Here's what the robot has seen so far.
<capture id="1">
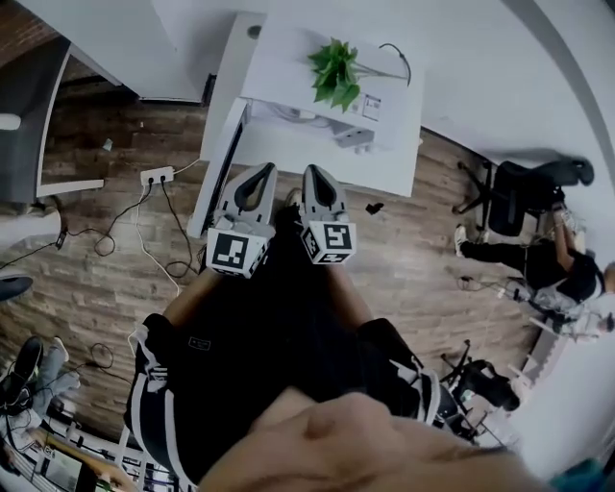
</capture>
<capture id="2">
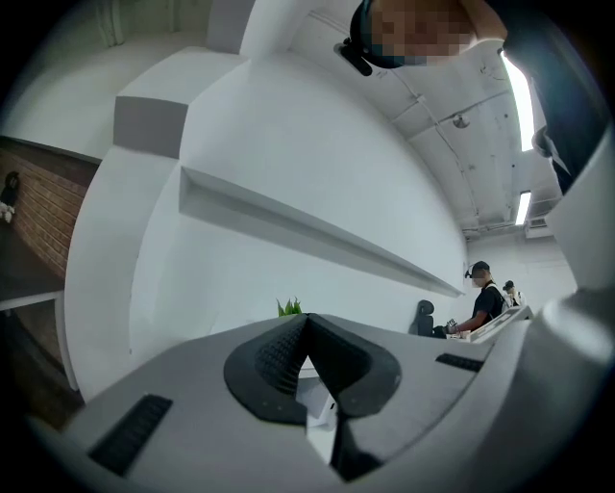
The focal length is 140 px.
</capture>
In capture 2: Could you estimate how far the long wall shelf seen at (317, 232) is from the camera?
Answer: 81.3 centimetres.
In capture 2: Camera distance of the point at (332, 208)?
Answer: 68.3 centimetres.
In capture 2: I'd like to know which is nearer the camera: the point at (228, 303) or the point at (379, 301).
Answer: The point at (228, 303).
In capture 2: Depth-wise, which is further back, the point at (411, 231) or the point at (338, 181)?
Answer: The point at (411, 231).
